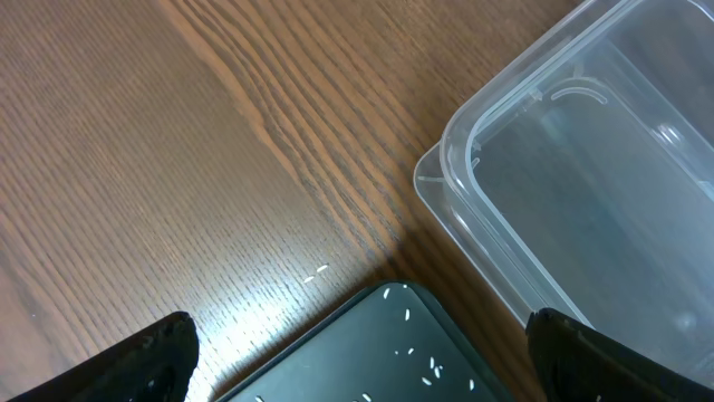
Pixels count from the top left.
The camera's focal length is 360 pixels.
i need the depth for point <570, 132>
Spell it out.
twenty-two centimetres
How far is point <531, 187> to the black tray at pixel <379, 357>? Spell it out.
fourteen centimetres
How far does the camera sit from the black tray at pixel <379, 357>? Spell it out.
twenty-two centimetres
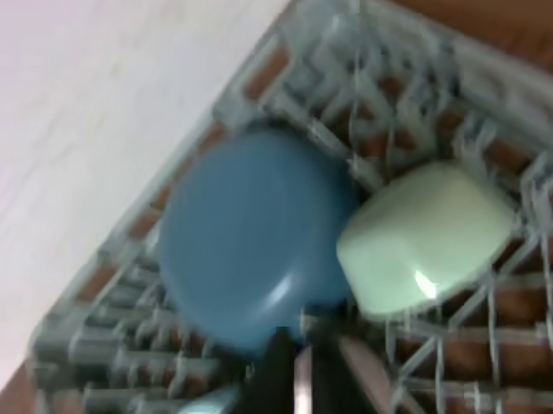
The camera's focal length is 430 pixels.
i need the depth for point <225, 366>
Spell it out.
forty-two centimetres
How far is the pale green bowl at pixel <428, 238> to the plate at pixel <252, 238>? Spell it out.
thirteen centimetres
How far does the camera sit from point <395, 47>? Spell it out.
thirty-seven centimetres
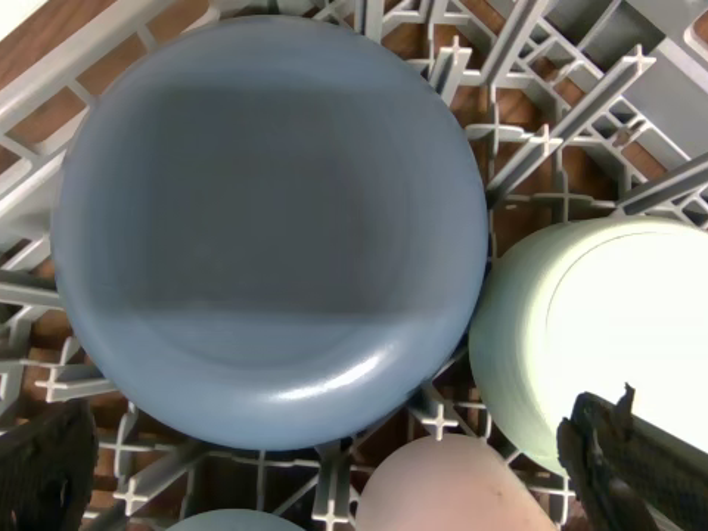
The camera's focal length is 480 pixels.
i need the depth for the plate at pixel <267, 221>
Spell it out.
eighteen centimetres
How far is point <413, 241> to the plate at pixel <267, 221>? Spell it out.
six centimetres
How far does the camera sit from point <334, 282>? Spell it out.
eighteen centimetres
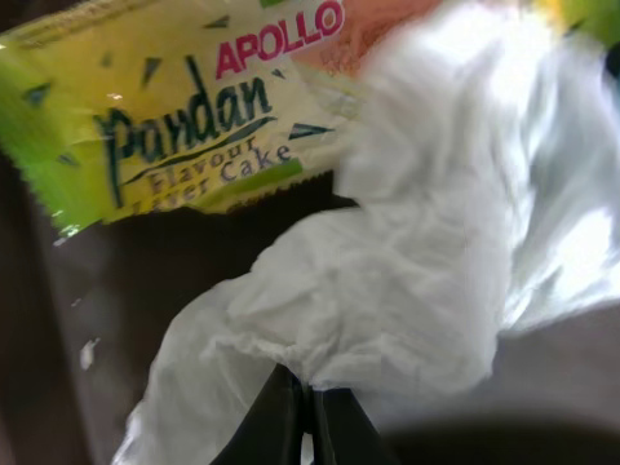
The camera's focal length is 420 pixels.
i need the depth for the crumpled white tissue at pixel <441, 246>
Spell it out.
nine centimetres
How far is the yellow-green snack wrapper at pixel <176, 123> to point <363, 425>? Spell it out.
seven centimetres
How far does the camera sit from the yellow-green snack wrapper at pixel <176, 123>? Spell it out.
nine centimetres
